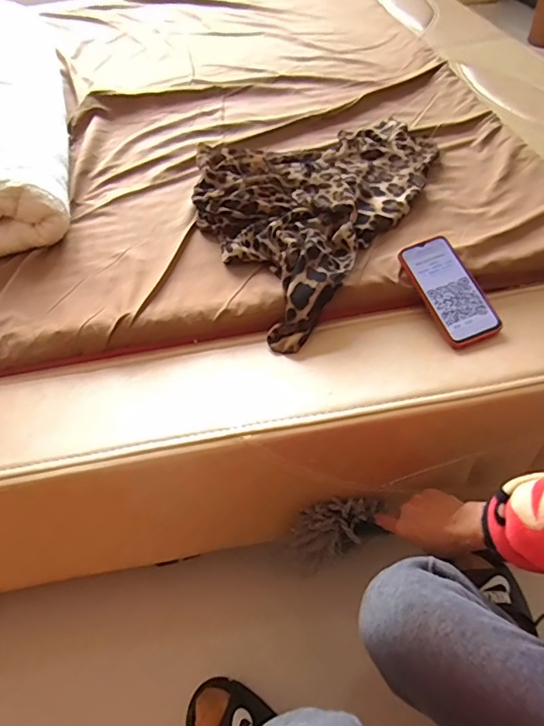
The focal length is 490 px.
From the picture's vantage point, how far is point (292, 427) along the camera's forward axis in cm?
59.9

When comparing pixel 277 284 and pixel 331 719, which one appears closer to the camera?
pixel 331 719

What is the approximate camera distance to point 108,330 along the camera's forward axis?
70.5cm

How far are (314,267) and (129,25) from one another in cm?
157.6

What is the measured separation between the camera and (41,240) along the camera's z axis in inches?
33.91

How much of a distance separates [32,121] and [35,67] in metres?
0.366

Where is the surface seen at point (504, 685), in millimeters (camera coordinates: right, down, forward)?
(195, 270, 415)

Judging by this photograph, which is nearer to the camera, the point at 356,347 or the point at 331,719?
the point at 331,719

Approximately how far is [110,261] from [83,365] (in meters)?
0.219

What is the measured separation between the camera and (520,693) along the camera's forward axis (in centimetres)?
41.1

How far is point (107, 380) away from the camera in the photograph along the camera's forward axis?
0.675 m

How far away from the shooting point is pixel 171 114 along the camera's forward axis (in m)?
1.231

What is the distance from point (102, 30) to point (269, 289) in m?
1.565

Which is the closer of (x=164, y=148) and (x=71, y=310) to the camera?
(x=71, y=310)

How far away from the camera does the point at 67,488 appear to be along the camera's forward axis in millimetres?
706

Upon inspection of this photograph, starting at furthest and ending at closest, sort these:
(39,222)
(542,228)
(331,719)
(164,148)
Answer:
(164,148) > (39,222) > (542,228) > (331,719)

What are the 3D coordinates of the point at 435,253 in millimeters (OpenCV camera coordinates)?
(239, -160, 720)

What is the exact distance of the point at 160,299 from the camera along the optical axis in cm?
73.1

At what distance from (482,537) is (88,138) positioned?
1.134 meters

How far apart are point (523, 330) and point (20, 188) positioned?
2.666 ft

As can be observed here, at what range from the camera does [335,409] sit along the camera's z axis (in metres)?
0.612

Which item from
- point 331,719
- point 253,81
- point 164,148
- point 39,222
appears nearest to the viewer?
point 331,719

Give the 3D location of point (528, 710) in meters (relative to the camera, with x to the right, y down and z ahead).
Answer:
(0.211, 0.285, 0.406)
